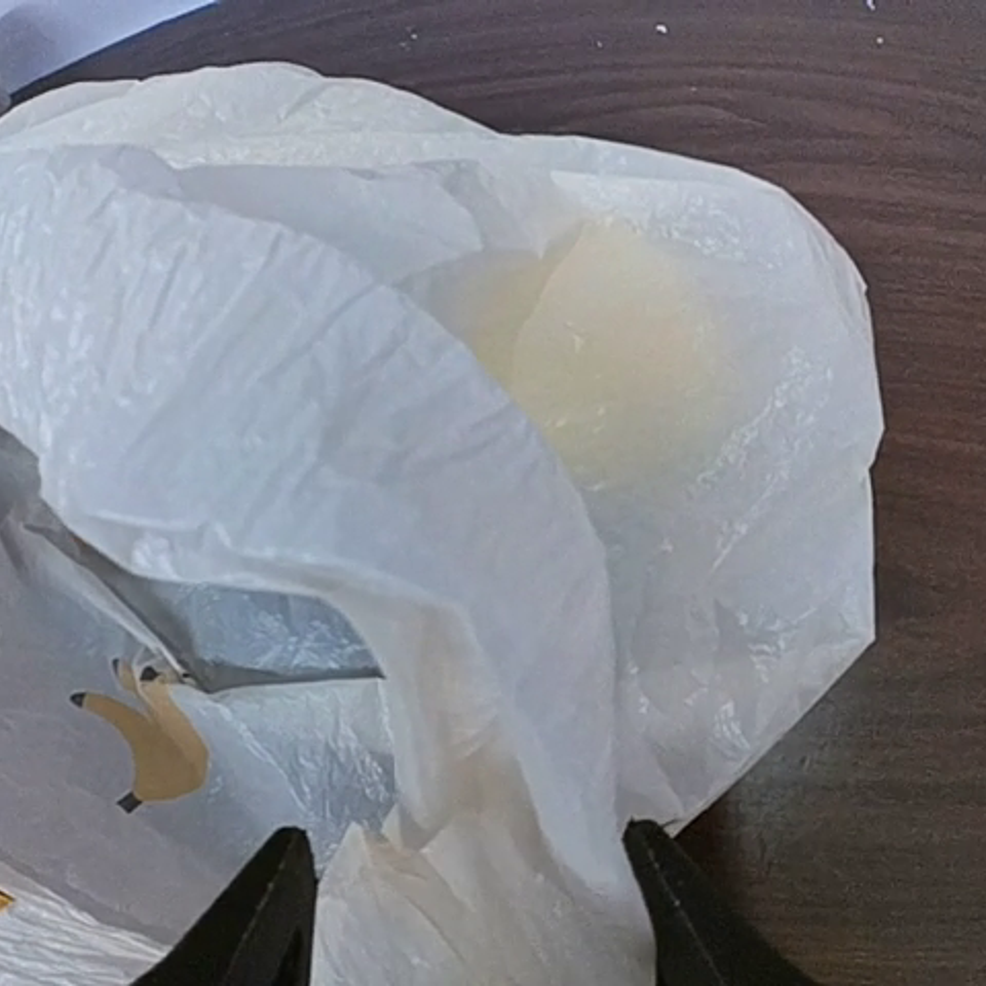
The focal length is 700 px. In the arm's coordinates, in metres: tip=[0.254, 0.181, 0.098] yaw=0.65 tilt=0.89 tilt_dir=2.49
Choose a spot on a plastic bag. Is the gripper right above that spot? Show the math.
Plastic bag: pixel (346, 370)
Spot straight below the gripper: (485, 855)
Gap right in the picture ~ -0.011 m
Gap up in the picture ~ 0.073 m
Picture right, in the arm's axes = (cos(yaw), sin(yaw)) = (cos(0.65), sin(0.65)) = (0.796, 0.605)
Picture up, in the arm's axes = (-sin(yaw), cos(yaw)) = (-0.605, 0.796)
Move = gap right * picture right + gap up * picture up = -0.011 * (0.796, 0.605) + 0.073 * (-0.605, 0.796) = (-0.053, 0.051) m
Goal = tip + move = (0.254, 0.181) + (-0.053, 0.051) = (0.201, 0.232) m
Length of the move = sqrt((-0.053)**2 + 0.051**2) = 0.074 m
Lined up (within 0.02 m)? 0.074 >= 0.02, so no
